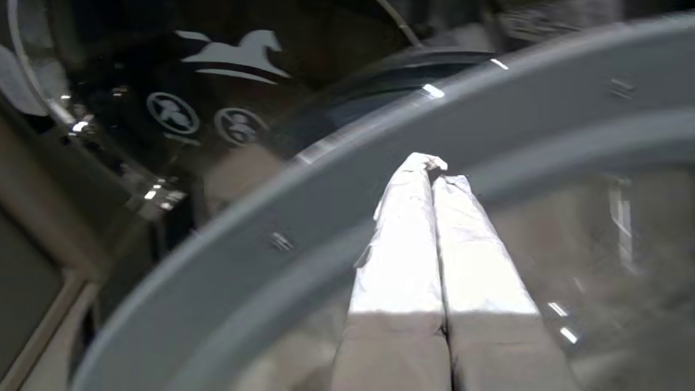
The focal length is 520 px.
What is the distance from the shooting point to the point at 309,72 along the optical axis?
424mm

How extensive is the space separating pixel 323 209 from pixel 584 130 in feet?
0.303

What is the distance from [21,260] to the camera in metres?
0.881

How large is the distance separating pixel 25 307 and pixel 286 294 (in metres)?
0.902

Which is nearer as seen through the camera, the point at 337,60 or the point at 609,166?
the point at 609,166

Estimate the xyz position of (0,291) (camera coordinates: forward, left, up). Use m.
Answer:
(0.860, 0.546, -0.153)

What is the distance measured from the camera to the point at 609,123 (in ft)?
0.576

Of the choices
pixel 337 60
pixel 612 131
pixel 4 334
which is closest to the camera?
pixel 612 131

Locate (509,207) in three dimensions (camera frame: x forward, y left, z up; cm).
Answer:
(19.1, -6.0, -0.4)

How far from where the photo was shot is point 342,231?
18.0 cm

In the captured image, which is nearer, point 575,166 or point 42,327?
point 575,166

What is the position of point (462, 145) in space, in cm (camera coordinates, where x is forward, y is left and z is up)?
(16.6, -3.7, 1.6)

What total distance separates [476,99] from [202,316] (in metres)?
0.123

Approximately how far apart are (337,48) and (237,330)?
0.260 metres

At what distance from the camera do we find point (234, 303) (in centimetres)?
19.3

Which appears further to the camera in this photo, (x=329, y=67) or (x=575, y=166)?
(x=329, y=67)

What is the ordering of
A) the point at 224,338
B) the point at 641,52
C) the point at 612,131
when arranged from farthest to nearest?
the point at 224,338
the point at 612,131
the point at 641,52

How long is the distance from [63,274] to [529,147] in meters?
0.983

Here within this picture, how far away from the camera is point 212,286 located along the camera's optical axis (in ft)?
0.603

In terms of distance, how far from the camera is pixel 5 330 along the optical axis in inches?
34.78

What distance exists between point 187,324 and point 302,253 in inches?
2.12

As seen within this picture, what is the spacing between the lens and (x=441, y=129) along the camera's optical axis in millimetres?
159

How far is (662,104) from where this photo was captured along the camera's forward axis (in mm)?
177
